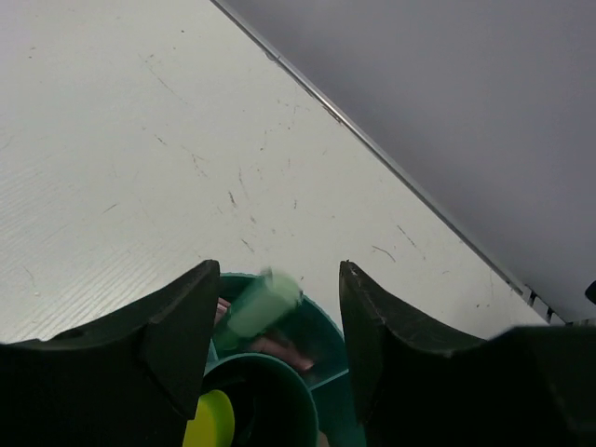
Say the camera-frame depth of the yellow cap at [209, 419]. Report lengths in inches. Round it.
6 inches.
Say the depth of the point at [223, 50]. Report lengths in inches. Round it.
15 inches.
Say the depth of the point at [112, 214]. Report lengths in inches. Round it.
11 inches.
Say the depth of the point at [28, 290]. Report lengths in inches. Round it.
9 inches.
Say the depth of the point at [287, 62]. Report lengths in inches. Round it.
17 inches.
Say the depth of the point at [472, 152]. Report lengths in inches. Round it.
16 inches.
